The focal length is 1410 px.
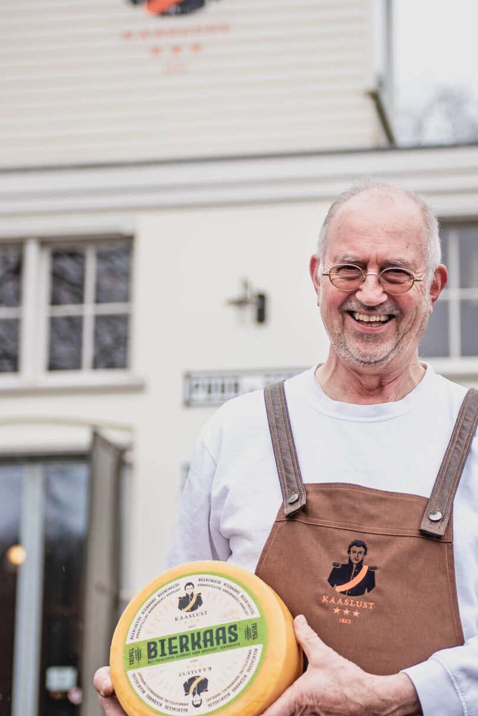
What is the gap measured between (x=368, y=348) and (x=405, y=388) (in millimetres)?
120

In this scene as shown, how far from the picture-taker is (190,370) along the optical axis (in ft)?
31.4

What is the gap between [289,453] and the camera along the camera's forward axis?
2.27 meters

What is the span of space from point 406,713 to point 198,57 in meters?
9.51

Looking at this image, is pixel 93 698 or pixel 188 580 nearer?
pixel 188 580

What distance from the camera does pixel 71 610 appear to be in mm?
9766

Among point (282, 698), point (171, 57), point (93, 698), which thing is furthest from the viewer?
point (171, 57)

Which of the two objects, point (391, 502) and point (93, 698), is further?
point (93, 698)

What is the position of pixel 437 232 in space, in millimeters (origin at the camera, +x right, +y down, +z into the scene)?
(340, -215, 2402)

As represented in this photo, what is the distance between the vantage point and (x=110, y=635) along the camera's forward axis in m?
9.41

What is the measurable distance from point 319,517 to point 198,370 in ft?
24.2

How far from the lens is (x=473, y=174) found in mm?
9401

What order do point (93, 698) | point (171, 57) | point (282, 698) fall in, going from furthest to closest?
point (171, 57), point (93, 698), point (282, 698)

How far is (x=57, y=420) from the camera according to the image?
9.74m

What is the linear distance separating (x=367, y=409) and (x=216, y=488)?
28 cm

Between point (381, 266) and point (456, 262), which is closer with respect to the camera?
point (381, 266)

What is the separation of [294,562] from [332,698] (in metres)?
0.26

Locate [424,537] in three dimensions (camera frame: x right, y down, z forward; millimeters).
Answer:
(284, 274, 2142)

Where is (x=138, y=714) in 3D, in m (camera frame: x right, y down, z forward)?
(-0.15, 0.52, 2.06)

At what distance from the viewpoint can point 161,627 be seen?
213 centimetres

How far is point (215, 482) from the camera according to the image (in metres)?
2.35

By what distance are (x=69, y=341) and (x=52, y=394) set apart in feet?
1.46

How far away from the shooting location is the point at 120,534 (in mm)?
9664
